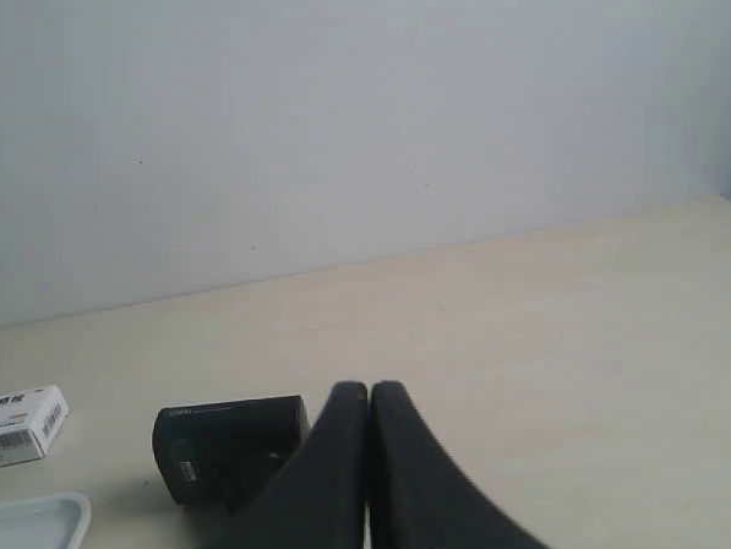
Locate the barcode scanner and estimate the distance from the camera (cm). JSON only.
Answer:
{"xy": [227, 444], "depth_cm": 37.8}

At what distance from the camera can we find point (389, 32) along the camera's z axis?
597mm

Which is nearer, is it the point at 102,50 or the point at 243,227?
the point at 102,50

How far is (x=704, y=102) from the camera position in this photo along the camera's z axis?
64.8cm

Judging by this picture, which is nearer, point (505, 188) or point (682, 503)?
point (682, 503)

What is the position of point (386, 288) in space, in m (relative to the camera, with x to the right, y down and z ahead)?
(0.022, 0.015, 0.647)

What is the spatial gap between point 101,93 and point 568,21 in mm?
475

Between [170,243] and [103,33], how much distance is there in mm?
228

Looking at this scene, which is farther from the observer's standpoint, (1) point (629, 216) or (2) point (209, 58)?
(1) point (629, 216)

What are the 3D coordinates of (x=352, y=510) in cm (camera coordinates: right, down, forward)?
(-0.2, 2.9, 7.6)

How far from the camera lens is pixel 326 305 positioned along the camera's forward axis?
2.087 ft

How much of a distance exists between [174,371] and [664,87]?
1.890 ft

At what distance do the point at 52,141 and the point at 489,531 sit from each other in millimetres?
678

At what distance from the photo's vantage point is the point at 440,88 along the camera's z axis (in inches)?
24.63

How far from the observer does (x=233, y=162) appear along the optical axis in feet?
2.137

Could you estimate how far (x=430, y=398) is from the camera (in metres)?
0.470

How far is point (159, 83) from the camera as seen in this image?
60.9 cm

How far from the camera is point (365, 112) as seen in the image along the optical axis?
633 millimetres
